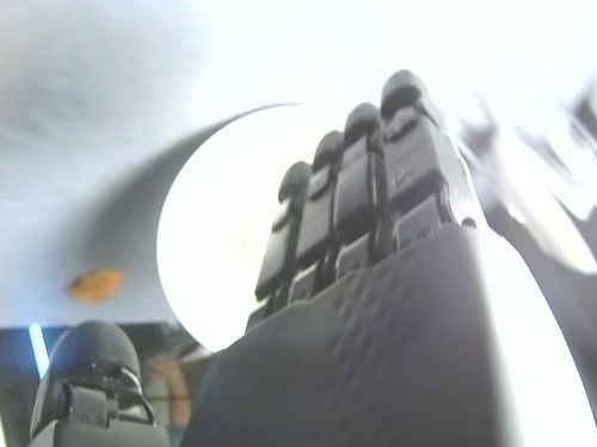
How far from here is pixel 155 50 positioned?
0.184 m

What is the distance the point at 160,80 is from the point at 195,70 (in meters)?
0.018

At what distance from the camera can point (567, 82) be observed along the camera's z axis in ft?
1.597

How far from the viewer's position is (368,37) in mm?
249

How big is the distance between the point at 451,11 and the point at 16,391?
0.662m

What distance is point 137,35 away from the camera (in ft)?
0.568

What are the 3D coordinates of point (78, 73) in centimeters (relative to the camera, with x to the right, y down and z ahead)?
(-9.7, -6.6, 17.4)

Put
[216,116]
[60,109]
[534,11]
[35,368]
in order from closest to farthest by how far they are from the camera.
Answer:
[60,109] < [216,116] < [534,11] < [35,368]

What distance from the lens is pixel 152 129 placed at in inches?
8.75

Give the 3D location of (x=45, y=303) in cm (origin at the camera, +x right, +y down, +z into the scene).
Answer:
(-21.8, 6.9, 33.3)

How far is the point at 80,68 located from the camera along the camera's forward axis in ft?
0.566

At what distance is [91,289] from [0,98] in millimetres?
205

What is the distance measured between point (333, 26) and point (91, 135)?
0.476 ft

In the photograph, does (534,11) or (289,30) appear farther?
(534,11)

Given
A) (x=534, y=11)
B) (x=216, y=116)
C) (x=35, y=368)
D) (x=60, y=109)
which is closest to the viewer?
(x=60, y=109)

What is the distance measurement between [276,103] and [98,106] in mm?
105

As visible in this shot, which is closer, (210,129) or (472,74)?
(210,129)

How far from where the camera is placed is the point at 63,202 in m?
0.238

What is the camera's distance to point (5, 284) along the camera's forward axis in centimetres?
28.0

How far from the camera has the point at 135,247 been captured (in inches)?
12.73

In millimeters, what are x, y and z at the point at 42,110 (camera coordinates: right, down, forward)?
(-117, -52, 180)

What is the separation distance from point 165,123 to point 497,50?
0.285m
